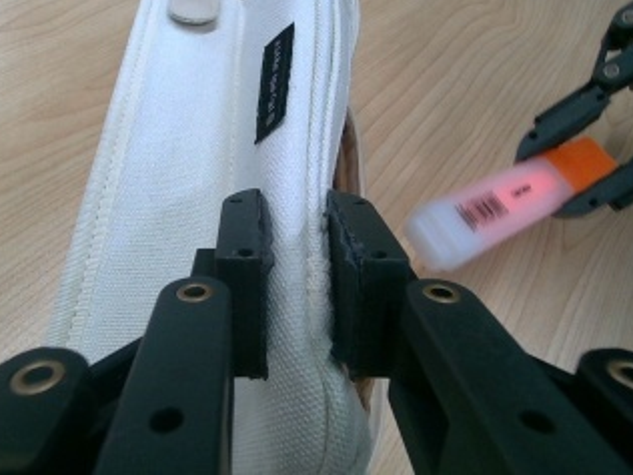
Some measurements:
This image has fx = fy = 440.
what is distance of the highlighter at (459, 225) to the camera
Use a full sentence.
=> From the viewpoint of this photo, the highlighter at (459, 225) is 15.4 cm away.
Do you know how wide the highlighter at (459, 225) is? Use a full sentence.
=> The highlighter at (459, 225) is roughly 2.3 cm across.
